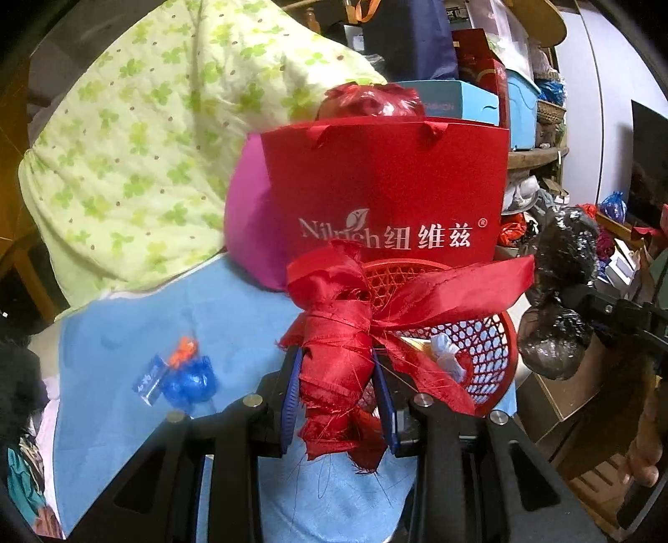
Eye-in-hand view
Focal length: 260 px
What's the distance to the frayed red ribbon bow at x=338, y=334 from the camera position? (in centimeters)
10.8 cm or so.
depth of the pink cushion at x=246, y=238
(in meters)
Looks like 0.513 m.
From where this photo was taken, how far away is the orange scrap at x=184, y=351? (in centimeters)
40.4 cm from the camera.
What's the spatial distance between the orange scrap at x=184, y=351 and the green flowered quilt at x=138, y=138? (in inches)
Best guess: 33.7 in.
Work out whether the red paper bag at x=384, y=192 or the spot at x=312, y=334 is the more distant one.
The red paper bag at x=384, y=192 is more distant.
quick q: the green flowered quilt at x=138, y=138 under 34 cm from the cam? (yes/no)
no
